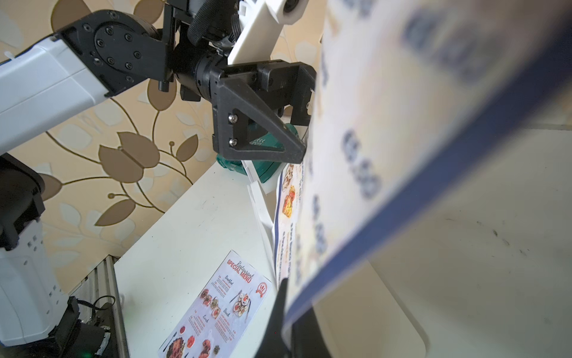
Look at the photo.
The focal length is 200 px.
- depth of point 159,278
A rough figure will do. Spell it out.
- four hundred ninety-seven millimetres
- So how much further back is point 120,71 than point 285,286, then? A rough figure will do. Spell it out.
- one hundred twenty-six millimetres
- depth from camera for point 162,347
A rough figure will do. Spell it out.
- three hundred seventy-five millimetres
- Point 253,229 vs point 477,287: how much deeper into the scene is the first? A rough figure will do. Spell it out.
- two hundred twenty-two millimetres
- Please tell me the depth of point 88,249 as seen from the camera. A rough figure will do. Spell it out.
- six hundred thirty millimetres
